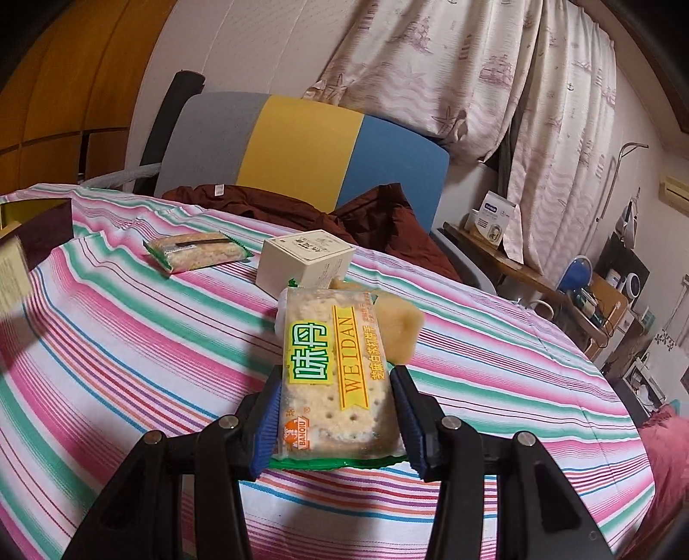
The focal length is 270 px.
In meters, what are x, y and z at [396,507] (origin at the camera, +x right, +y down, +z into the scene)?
(0.031, 0.109, 0.106)

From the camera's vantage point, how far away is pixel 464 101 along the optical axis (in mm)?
717

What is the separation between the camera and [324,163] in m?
0.843

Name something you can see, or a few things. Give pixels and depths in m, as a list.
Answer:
- cracker packet [334,375]: 0.108 m
- cream box [306,259]: 0.223 m

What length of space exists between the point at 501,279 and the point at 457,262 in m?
0.313

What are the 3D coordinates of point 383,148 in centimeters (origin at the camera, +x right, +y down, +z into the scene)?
(16.7, -56.0, 84.5)

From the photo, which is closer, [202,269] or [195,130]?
[202,269]

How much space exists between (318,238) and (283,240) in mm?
45

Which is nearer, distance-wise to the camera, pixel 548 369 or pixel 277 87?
pixel 548 369

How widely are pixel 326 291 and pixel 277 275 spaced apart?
0.328 feet

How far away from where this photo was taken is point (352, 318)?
0.434 ft

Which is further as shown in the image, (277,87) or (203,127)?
(277,87)

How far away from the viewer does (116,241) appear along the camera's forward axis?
0.224 m

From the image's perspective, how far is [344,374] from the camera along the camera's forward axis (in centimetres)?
10.8

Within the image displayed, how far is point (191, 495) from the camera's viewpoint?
0.081 m

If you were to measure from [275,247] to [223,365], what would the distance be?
4.53 inches

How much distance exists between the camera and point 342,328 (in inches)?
4.99

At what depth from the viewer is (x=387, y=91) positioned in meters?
0.799
